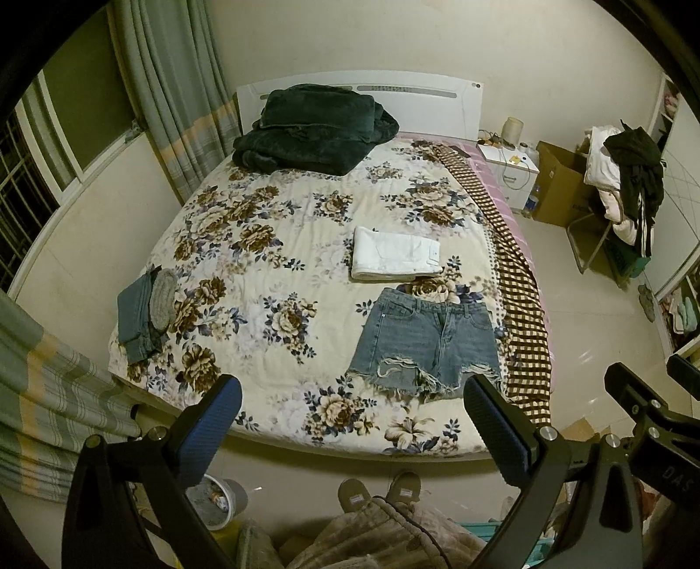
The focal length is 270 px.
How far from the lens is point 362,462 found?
1.092 metres

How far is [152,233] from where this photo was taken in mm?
1432

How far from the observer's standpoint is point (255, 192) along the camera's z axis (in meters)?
1.382

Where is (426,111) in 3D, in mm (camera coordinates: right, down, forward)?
(578, -1417, 1641)

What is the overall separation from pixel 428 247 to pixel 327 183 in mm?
709

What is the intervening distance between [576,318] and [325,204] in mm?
1871

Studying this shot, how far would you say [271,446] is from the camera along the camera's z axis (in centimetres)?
111.8

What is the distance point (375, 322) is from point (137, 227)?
1.595 metres

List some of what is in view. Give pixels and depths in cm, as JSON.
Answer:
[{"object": "shorts", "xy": [427, 344], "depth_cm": 85.9}, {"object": "blanket", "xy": [306, 131], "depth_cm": 141.1}, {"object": "quilt", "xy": [271, 245], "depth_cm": 115.0}]

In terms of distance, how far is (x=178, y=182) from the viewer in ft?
4.877

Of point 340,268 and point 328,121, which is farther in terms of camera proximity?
point 328,121

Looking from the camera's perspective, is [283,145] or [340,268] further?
[283,145]

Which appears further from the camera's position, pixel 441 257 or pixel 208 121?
pixel 208 121

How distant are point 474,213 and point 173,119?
1958mm

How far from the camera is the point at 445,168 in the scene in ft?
4.789

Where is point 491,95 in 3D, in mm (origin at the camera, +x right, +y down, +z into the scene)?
(1110, -1595, 1453)

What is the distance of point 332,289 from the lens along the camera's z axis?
39.80 inches

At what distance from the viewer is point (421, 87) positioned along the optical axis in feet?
4.928
